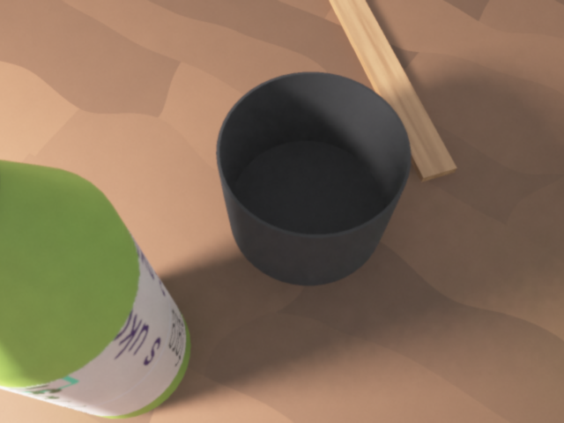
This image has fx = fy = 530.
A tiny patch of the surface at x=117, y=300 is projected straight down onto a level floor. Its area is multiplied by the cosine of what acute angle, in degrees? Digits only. 90
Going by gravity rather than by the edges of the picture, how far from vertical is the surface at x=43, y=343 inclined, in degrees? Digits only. 27
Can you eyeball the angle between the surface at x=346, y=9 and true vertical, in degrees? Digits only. 90
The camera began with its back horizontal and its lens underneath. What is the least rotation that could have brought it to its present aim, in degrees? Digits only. 26
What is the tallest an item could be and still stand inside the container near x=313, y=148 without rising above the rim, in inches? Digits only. 2
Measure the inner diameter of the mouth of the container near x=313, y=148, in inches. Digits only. 3
